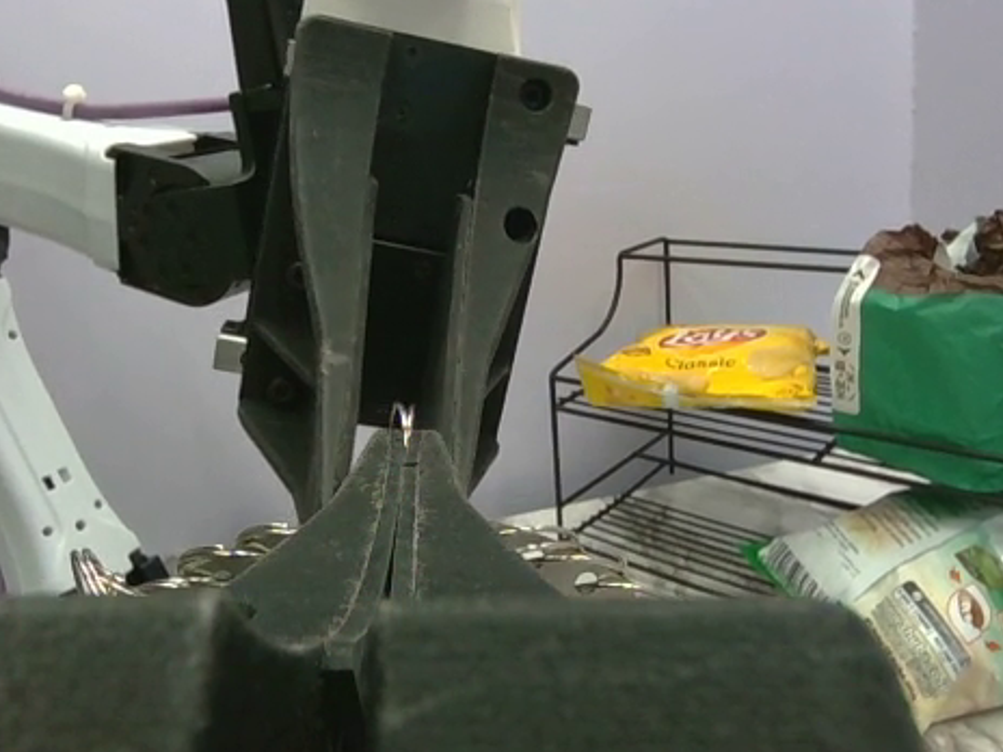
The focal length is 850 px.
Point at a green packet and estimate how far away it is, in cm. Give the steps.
Location: (991, 608)
Endpoints: (917, 491), (990, 708)
Apparent size = sqrt((990 - 917)**2 + (708 - 491)**2) = 229 px
True size ~ 13.3 cm
Depth = focal length * true size / apparent size = 850 * 13.3 / 229 = 49.4 cm
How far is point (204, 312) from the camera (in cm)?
75.2
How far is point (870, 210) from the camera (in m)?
0.86
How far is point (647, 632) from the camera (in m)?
0.03
